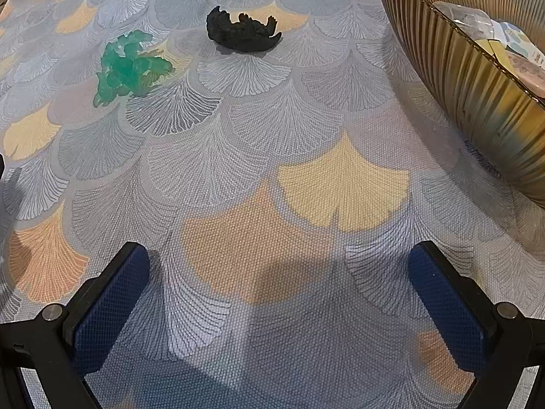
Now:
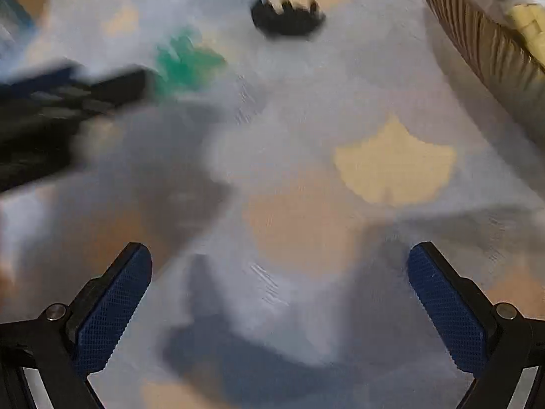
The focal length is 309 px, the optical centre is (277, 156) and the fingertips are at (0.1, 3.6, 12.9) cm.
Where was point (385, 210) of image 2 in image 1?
[332, 232]
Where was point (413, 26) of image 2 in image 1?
[370, 53]
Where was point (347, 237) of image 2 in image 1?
[289, 259]
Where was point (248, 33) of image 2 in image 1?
[200, 44]
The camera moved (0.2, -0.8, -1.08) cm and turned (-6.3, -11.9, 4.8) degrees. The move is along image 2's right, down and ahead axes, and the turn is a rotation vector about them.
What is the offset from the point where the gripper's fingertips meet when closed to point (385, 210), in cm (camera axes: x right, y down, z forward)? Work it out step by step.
Match in image 1: (332, 232)
Lens distortion: too large to triangulate
Estimated depth ~ 12.0 cm
Right of the camera ~ 4.4 cm
Down from the camera ~ 2.2 cm
Offset = (right, down, depth) - fingertips = (4.4, 2.2, 12.0) - (0.1, 3.6, 12.9) = (4.3, -1.4, -0.9) cm
If I closed now, would that point be between the fingertips? maybe
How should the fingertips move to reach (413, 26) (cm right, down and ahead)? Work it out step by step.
Match in image 1: (370, 53)
Lens distortion: too large to triangulate
Estimated depth ~ 16.8 cm
Right of the camera ~ 8.6 cm
Down from the camera ~ -8.2 cm
Offset = (right, down, depth) - fingertips = (8.6, -8.2, 16.8) - (0.1, 3.6, 12.9) = (8.5, -11.8, 3.9) cm
If I closed now, would that point be between the fingertips? no
